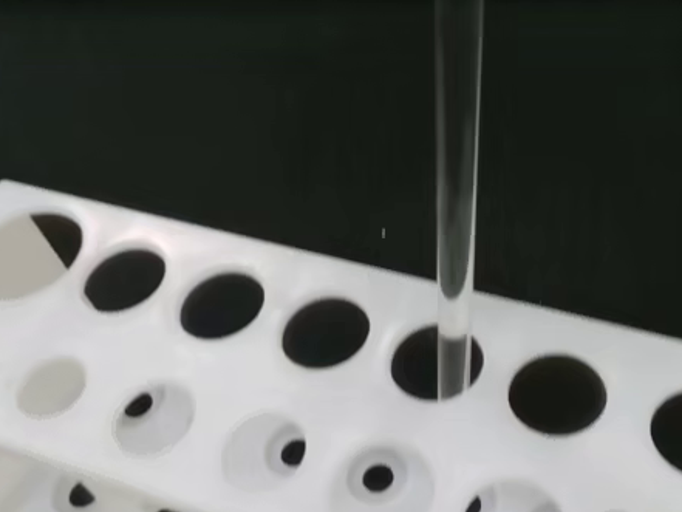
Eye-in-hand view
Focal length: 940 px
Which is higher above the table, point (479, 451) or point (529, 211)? Point (479, 451) is higher.
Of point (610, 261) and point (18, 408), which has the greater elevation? Point (18, 408) is higher.
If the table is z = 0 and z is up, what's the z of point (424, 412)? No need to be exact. It's 91mm up.
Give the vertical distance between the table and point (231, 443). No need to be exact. It's 88mm up.
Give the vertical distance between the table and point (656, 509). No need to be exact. Its height is 92mm.
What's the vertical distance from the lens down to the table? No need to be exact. The camera is at 277mm.
